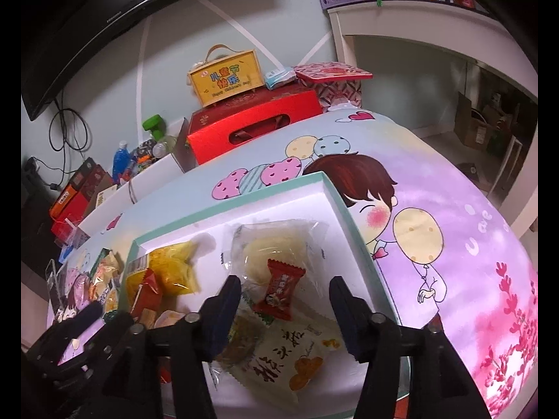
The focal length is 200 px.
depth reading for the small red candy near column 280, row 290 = 5.3 inches
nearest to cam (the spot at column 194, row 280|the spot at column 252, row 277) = the spot at column 252, row 277
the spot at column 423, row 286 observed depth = 5.4 inches
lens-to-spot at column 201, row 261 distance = 8.6 inches
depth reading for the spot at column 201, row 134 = 15.5 inches
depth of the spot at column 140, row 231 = 11.6 inches
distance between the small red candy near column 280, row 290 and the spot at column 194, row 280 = 4.6 inches
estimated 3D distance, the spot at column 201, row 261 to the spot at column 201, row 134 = 12.7 inches
